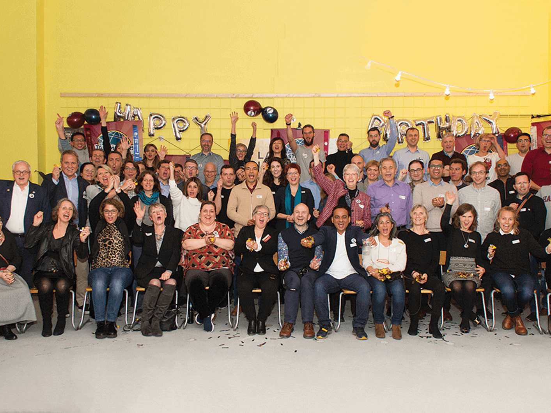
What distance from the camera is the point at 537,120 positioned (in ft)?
23.9

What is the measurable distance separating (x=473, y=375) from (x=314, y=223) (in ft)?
7.99

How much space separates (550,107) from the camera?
729 cm

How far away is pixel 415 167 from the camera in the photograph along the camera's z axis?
5225 mm

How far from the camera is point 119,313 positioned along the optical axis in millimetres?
5013

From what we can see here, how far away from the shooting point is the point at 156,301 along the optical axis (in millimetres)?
4397

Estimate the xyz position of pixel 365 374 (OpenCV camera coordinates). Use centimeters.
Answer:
(68, 126, 338)

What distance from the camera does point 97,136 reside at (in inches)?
278

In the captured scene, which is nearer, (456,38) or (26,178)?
(26,178)

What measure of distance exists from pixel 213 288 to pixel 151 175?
145 cm

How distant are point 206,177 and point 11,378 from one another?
2954 mm

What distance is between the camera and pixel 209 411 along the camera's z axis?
2.84 meters

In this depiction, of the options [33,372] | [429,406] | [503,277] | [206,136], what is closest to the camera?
[429,406]

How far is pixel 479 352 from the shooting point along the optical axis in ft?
12.5

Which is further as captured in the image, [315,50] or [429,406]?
[315,50]

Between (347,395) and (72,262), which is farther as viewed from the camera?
(72,262)

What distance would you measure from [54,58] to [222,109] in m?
2.77

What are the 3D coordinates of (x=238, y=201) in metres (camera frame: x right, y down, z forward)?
(-0.41, -0.05, 5.10)

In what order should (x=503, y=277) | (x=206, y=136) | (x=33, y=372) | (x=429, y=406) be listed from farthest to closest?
(x=206, y=136), (x=503, y=277), (x=33, y=372), (x=429, y=406)

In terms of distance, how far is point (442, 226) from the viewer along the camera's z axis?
15.8ft

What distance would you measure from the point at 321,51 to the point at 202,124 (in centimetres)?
227

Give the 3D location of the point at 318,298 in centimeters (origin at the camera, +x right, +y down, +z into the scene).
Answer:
(41, 87, 427)

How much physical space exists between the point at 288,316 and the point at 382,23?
5.29 metres
